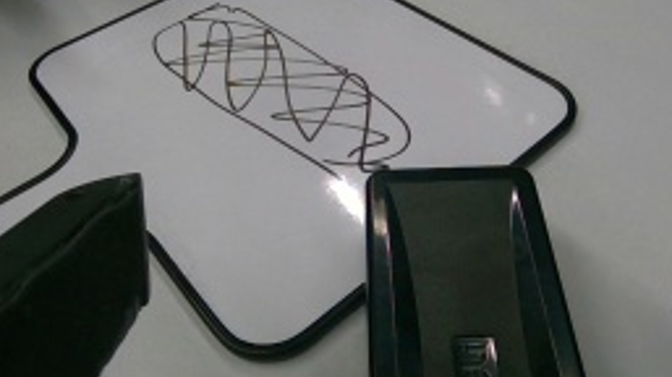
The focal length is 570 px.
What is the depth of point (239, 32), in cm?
27.5
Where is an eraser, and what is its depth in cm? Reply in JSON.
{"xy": [474, 320], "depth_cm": 13.6}
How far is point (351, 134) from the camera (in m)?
0.22
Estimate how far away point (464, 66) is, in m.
0.24
